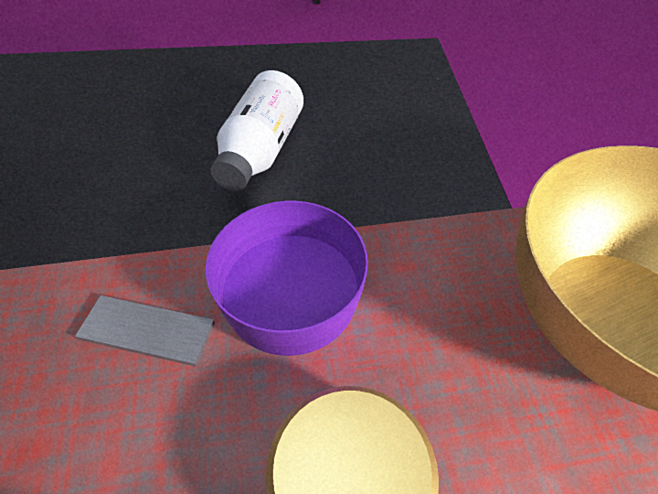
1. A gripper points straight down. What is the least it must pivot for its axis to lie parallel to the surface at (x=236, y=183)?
about 0°
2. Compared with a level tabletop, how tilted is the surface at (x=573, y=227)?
about 49°
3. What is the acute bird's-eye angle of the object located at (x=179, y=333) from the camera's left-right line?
about 13°
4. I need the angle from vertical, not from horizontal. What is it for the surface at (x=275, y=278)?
about 90°
